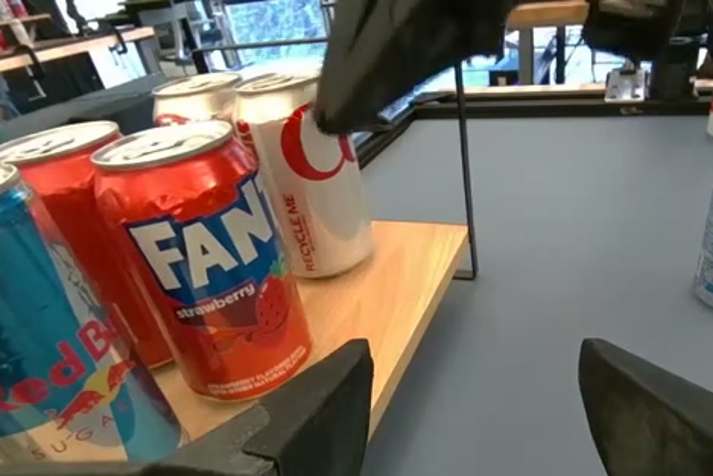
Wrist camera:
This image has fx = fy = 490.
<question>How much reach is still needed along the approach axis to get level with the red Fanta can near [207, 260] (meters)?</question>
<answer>0.092</answer>
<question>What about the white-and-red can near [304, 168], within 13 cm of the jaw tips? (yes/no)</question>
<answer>No.</answer>
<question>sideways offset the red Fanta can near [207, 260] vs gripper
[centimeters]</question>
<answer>left 10.0</answer>
